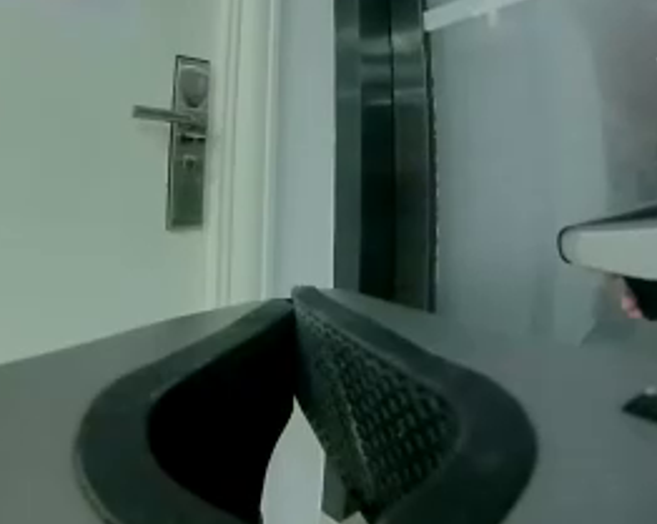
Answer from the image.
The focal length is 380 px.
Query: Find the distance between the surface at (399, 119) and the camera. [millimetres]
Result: 893 millimetres
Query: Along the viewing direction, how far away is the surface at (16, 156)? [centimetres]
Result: 47.2 centimetres
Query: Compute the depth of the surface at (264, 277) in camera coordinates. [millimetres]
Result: 779 millimetres
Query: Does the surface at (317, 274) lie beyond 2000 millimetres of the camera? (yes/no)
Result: no
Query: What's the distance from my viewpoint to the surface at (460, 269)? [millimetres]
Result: 870 millimetres
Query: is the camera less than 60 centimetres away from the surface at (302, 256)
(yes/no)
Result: no
